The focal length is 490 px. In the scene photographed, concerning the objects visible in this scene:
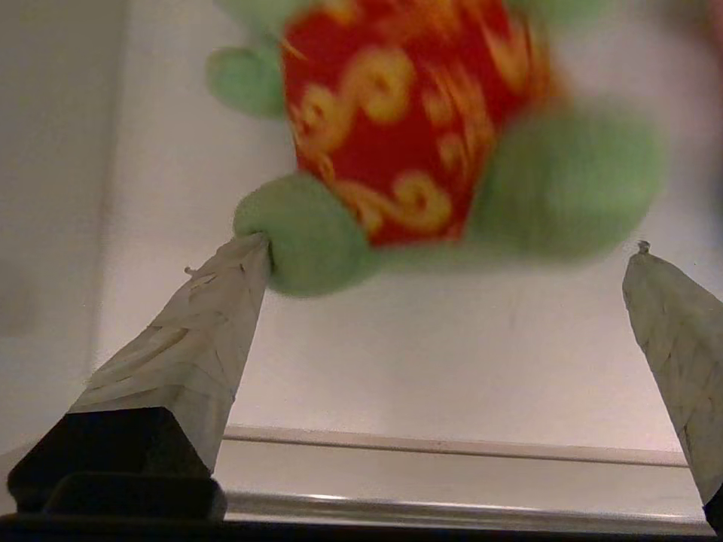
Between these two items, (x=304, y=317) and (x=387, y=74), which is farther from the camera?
(x=304, y=317)

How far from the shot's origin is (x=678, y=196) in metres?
0.205

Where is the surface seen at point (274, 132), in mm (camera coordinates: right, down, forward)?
(-36, -58, 210)

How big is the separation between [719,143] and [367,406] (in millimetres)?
196

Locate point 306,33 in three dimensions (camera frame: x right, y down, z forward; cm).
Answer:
(-1.6, -7.2, 15.1)

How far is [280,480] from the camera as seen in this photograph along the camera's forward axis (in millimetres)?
216

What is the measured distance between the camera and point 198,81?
210 millimetres

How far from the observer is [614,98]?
198 millimetres

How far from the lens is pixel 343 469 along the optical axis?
0.222 metres

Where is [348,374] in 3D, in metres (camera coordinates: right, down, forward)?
(-0.006, 0.048, 0.225)

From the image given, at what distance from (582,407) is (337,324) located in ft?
0.393

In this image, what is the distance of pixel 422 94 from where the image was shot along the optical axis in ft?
0.479

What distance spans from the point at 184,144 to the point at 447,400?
6.40 inches

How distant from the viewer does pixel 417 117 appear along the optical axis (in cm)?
14.6

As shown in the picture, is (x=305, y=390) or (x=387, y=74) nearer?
(x=387, y=74)

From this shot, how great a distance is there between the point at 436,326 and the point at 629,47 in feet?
0.477

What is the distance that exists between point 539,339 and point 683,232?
81 mm

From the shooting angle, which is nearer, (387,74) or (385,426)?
(387,74)

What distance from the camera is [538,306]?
0.211 m

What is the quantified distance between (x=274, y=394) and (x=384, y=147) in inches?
5.12

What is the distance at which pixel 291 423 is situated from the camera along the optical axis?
0.225 m
